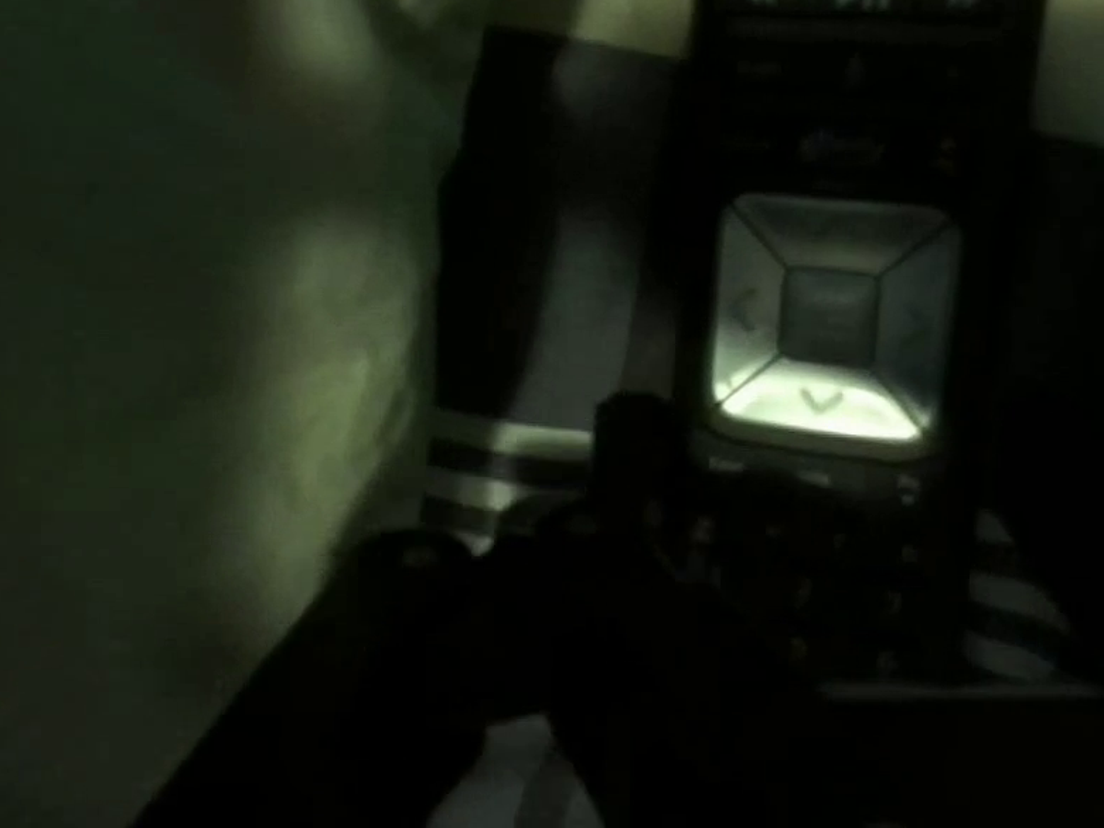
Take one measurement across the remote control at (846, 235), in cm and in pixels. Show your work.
Actual size ≈ 4.4 cm
Edge pixels: (675, 222), (996, 248)
Size in the image = √((996 - 675)² + (248 - 222)²) = 322 px
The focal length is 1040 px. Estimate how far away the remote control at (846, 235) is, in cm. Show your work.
Depth = focal length · actual size / size in the image = 1040 · 4.4 / 322 = 14.2 cm
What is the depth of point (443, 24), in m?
0.13
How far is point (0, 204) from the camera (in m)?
0.10
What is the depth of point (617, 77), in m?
0.15
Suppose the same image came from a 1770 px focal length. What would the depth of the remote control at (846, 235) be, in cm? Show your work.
Depth = focal length · actual size / size in the image = 1770 · 4.4 / 322 = 24.2 cm
